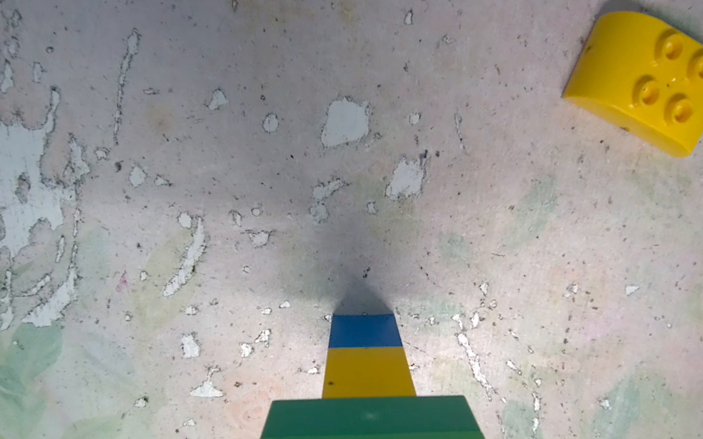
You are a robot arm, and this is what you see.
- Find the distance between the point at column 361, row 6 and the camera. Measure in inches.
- The depth is 7.0 inches.
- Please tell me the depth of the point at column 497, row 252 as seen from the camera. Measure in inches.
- 7.4 inches or so.
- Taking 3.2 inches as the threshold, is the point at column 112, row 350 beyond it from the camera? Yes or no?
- yes
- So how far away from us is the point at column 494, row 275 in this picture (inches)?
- The camera is 7.4 inches from the point at column 494, row 275.
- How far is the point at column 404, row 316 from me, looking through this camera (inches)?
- Approximately 7.6 inches.
